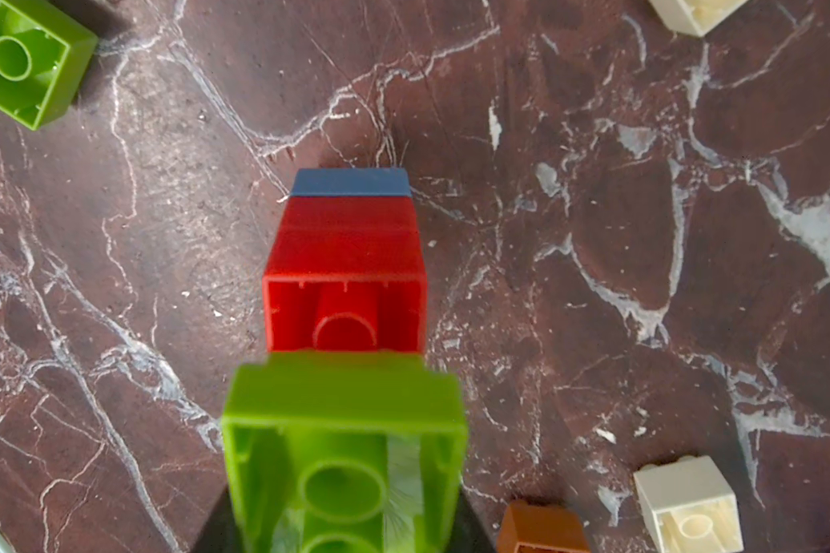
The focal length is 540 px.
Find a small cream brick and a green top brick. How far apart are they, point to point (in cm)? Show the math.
Small cream brick: pixel (685, 493), depth ~ 22.4 cm
Green top brick: pixel (344, 429), depth ~ 7.0 cm
Difference across the image ~ 16.7 cm
Depth difference = 22.4 - 7.0 = 15.4 cm
Total distance = sqrt(difference across the image**2 + depth difference**2) = sqrt(16.7**2 + 15.4**2) = 22.7 cm
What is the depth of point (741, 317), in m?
0.213
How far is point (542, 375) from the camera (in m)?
0.229
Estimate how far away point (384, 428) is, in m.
0.069
